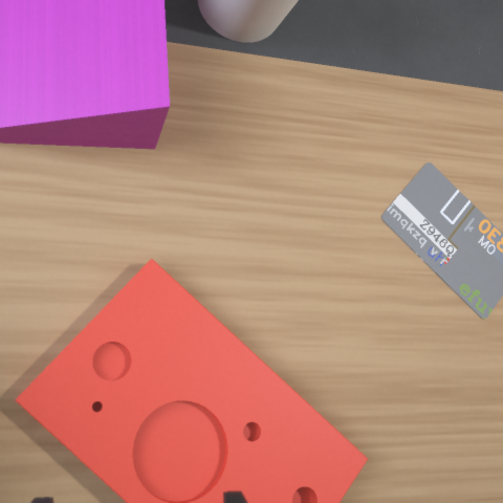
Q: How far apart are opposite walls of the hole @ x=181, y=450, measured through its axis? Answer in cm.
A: roughly 4 cm
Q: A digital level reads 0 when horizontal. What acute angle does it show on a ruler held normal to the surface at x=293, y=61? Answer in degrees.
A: roughly 86°
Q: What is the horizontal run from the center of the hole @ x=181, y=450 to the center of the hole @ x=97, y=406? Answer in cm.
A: roughly 4 cm
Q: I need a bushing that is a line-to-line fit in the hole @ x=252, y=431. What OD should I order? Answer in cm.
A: roughly 1 cm
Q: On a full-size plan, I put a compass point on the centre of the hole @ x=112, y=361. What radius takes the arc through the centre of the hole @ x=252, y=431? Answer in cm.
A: roughly 7 cm
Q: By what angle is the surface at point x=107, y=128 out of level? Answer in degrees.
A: roughly 90°
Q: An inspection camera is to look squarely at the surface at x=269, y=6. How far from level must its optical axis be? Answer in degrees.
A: roughly 7°
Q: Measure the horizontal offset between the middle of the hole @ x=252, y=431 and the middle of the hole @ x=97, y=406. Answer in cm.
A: roughly 7 cm
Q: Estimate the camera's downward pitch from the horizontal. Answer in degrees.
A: roughly 67°
